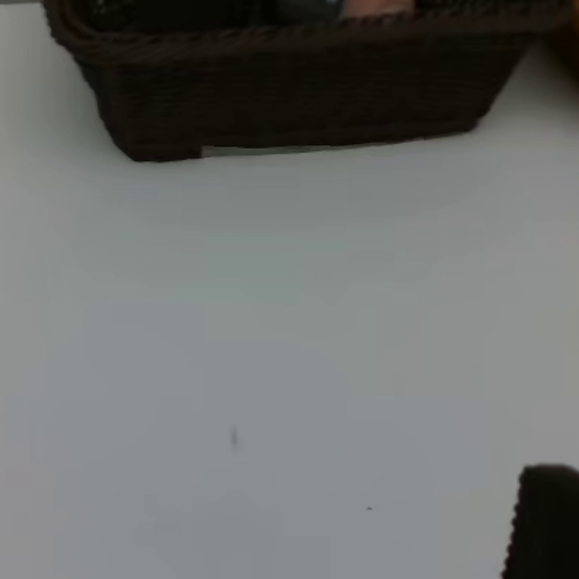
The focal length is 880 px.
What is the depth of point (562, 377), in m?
0.44
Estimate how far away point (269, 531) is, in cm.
38.5
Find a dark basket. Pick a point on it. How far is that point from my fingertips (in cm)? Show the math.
Where the fingertips would meet: pixel (222, 499), depth ≈ 12.4 cm
Dark basket: pixel (421, 74), depth ≈ 50.1 cm
Forward = object depth - fingertip depth = 50.1 - 12.4 = 37.7 cm
Right of the fingertips ≈ 12.2 cm
Down from the fingertips ≈ -14.9 cm
Straight-line distance = sqrt(forward^2 + right^2 + down^2) = sqrt(37.7^2 + 12.2^2 + (-14.9)^2) = 42.3 cm
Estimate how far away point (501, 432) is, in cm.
42.1
